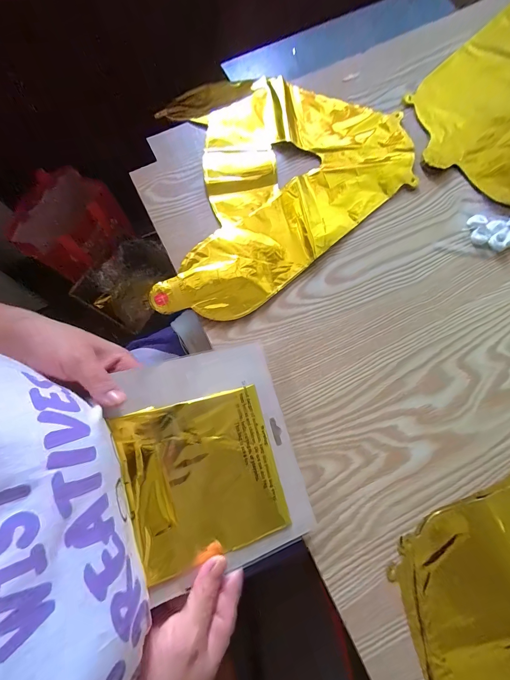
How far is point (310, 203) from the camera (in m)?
0.368
